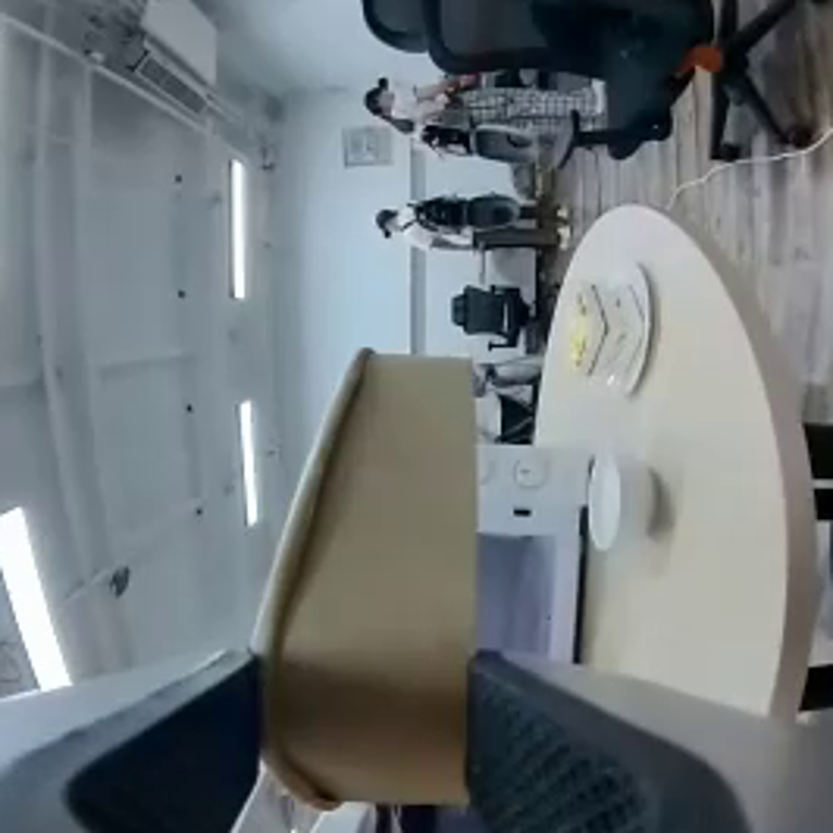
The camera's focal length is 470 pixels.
Q: camera to the container distance pls
Answer in metres.
A: 0.101
Q: Looking at the picture, what's the actual width of the container? Answer in metres.
A: 0.045
